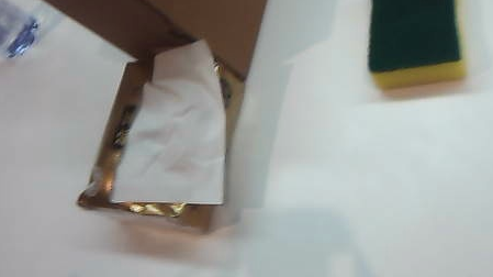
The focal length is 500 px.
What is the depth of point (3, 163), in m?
0.557
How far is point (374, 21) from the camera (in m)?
0.399
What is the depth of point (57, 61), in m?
0.599
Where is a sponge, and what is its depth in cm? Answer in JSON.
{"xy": [415, 42], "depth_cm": 37.4}
